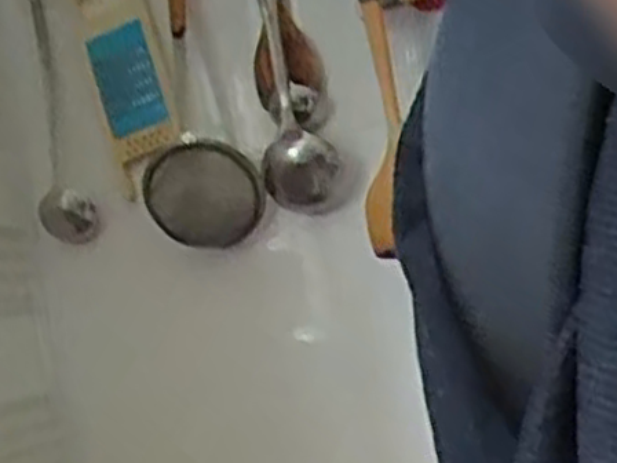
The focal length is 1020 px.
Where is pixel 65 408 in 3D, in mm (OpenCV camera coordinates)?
(-295, 215, 1216)

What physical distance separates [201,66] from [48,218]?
0.270m

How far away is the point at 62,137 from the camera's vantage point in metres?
1.299

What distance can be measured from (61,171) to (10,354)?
243mm

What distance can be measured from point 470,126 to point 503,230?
3.2 centimetres

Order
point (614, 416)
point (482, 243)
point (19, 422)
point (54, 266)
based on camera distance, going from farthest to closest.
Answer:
1. point (54, 266)
2. point (19, 422)
3. point (482, 243)
4. point (614, 416)

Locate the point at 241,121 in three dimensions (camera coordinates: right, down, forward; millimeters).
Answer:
(-86, -140, 1300)

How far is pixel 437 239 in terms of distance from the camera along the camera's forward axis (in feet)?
0.935

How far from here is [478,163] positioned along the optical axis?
0.884 feet

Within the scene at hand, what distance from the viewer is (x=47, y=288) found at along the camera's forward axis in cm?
125.7

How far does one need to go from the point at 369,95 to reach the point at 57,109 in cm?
41.0

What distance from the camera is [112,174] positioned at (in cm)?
133.0

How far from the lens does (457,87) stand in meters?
0.276

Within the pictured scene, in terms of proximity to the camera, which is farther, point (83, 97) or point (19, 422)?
point (83, 97)

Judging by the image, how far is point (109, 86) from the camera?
1303mm

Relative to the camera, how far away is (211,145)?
1.244m

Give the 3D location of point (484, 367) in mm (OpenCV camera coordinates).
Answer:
(47, 37, 275)

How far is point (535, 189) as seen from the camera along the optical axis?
0.817 ft

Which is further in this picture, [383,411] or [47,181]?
[47,181]

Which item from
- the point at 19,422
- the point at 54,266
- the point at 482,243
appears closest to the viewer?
the point at 482,243

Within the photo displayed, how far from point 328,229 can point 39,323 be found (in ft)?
1.221

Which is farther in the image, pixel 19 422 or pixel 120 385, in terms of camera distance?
pixel 120 385

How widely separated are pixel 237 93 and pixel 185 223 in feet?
0.742
